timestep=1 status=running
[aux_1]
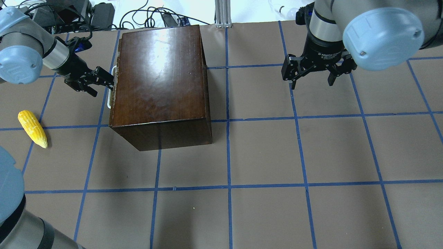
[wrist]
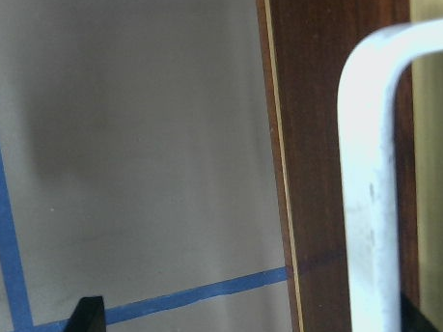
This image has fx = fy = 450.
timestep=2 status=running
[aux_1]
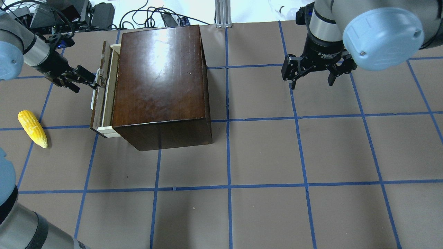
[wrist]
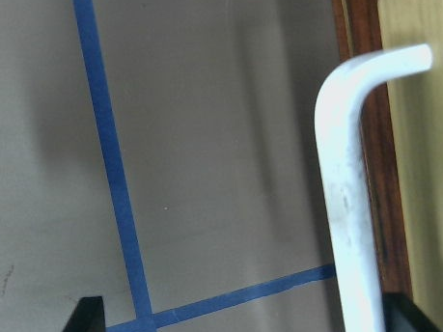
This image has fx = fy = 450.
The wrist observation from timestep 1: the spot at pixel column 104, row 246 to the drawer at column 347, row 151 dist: 17.2 cm
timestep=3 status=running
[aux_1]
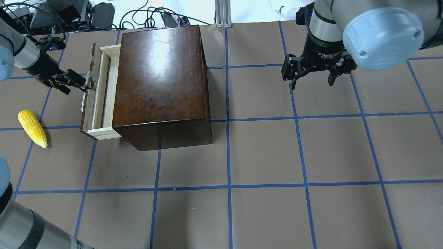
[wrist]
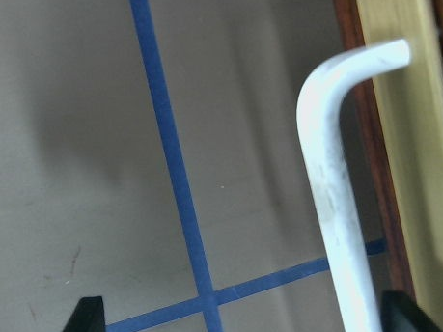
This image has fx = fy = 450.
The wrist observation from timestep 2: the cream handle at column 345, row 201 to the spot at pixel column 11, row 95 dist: 18.2 cm
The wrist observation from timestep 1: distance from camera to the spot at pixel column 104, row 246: 25.2 cm
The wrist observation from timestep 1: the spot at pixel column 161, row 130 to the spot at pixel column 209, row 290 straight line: 10.5 cm
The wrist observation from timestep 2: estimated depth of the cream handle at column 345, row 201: 14.4 cm
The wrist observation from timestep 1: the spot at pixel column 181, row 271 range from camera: 27.2 cm
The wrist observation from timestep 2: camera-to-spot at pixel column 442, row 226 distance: 17.1 cm
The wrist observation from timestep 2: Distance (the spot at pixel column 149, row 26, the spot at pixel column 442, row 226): 17.7 cm
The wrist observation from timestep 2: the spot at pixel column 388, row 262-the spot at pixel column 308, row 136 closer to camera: The spot at pixel column 388, row 262
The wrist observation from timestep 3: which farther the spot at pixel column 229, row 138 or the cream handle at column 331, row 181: The spot at pixel column 229, row 138
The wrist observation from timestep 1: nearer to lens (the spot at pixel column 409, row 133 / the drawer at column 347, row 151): The drawer at column 347, row 151
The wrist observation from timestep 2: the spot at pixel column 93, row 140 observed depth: 25.0 cm
